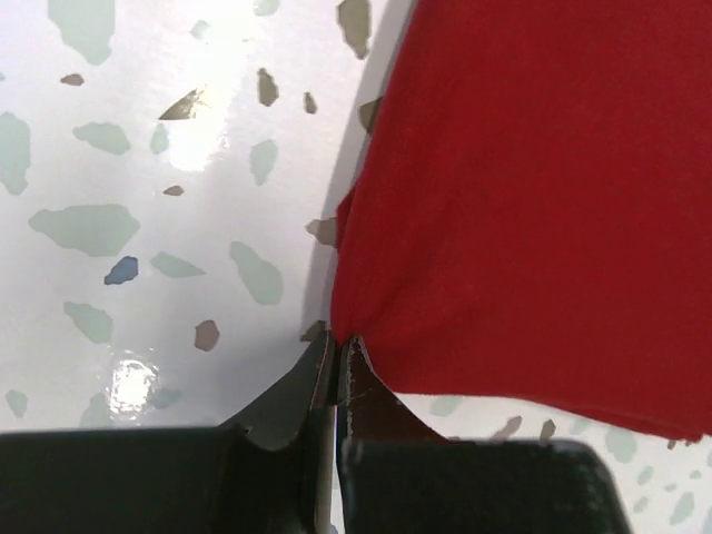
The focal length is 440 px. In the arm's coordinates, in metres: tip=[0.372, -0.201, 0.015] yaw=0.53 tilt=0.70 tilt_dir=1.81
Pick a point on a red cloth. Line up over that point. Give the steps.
Red cloth: pixel (525, 221)
Going straight down, the gripper lands at: (337, 338)
Error right in the picture ≈ 0.072 m
Error up in the picture ≈ 0.040 m
Picture right, in the arm's axes = (cos(yaw), sin(yaw)) = (cos(0.53), sin(0.53)) = (0.863, 0.506)
Picture up, in the arm's axes = (-sin(yaw), cos(yaw)) = (-0.506, 0.863)
Move = error right × picture right + error up × picture up = 0.072 × (0.863, 0.506) + 0.040 × (-0.506, 0.863) = (0.042, 0.071) m
Target = tip + move = (0.372, -0.201) + (0.042, 0.071) = (0.414, -0.130) m
Length of the move = √(0.042² + 0.071²) = 0.082 m
Already lined up (within 0.02 m)? 0.082 ≥ 0.02, so no
